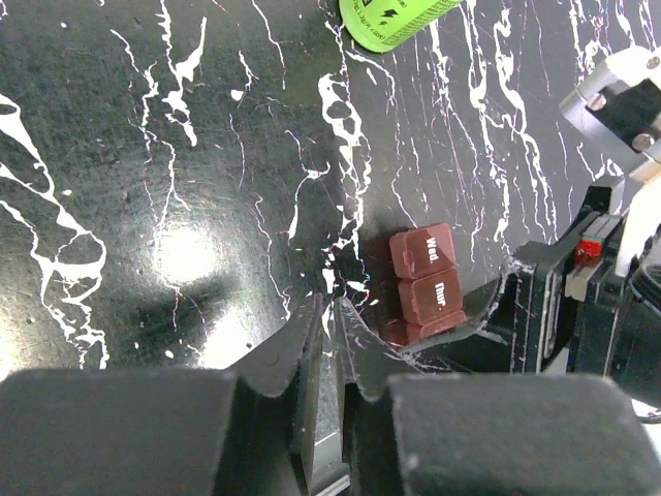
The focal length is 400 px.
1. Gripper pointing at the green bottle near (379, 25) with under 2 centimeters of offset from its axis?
no
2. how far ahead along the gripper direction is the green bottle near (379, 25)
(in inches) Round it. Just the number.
6
